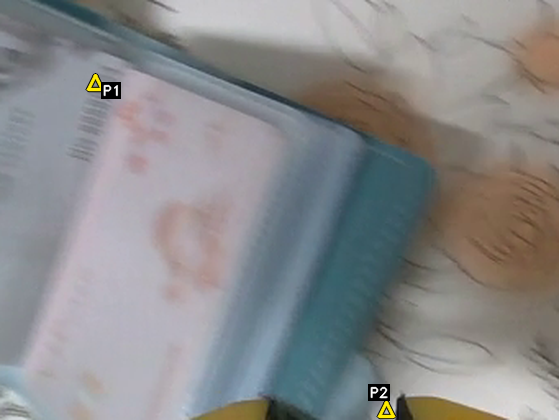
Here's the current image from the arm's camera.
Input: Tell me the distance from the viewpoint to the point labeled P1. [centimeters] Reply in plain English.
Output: The distance between the lens and the point labeled P1 is 15.5 cm.
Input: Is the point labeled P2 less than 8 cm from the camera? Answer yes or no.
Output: no
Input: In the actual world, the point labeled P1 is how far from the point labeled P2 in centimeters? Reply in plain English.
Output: Measured point to point, the point labeled P1 and the point labeled P2 are 10.2 cm apart.
